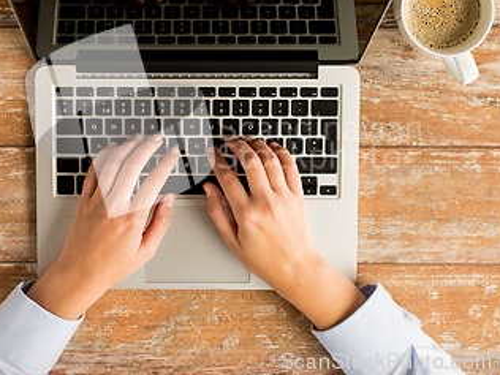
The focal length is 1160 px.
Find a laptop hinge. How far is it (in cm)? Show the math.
Position in the image: (196, 62)
Opposite edges: (76, 62), (317, 62)
Apparent size = 317 − 76 = 241 px
True size ≈ 21.7 cm
Depth = focal length × true size ÷ apparent size = 1160 × 21.7 ÷ 241 = 104.4 cm
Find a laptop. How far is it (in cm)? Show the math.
Position in the image: (200, 100)
Opposite edges: (29, 97), (358, 106)
Apparent size = √((358 − 29)² + (106 − 97)²) = 329 px
True size ≈ 30.8 cm
Depth = focal length × true size ÷ apparent size = 1160 × 30.8 ÷ 329 = 108.6 cm
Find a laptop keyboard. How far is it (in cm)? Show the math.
Position in the image: (200, 128)
Opposite edges: (57, 128), (336, 128)
Apparent size = 336 − 57 = 279 px
True size ≈ 26.2 cm
Depth = focal length × true size ÷ apparent size = 1160 × 26.2 ÷ 279 = 108.9 cm
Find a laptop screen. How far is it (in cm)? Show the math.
Position in the image: (206, 16)
Opposite edges: (16, 13), (383, 16)
Apparent size = √((383 − 16)² + (16 − 13)²) = 367 px
True size ≈ 32.4 cm
Depth = focal length × true size ÷ apparent size = 1160 × 32.4 ÷ 367 = 102.4 cm
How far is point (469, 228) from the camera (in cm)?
112.6
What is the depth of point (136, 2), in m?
1.007
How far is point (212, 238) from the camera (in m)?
1.108
